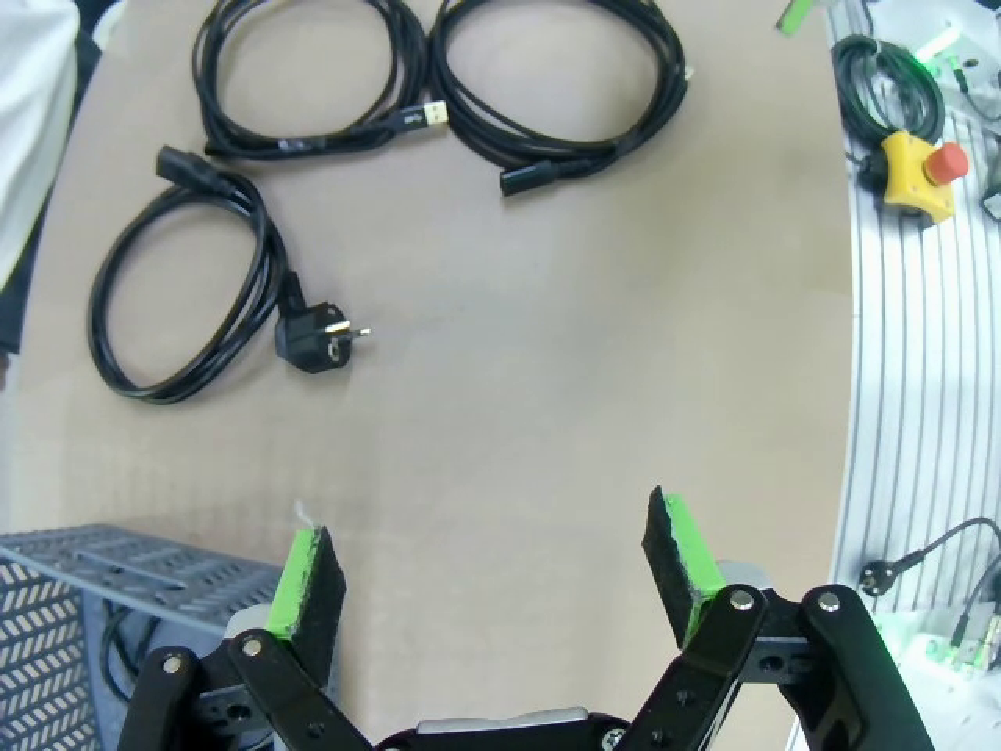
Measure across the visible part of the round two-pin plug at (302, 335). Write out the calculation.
Real size ≈ 4.0 cm
Opposite edges: (285, 359), (329, 302)
Apparent size = √((329 − 285)² + (359 − 302)²) = 72 px
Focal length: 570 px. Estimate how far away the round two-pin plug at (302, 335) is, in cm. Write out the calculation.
Depth = focal length × real size / apparent size = 570 × 4.0 / 72 = 31.7 cm
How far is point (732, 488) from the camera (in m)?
0.319
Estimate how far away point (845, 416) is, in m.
0.322
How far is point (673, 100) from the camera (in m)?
0.321
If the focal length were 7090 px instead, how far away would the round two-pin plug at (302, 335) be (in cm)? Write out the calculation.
Depth = focal length × real size / apparent size = 7090 × 4.0 / 72 = 393.9 cm
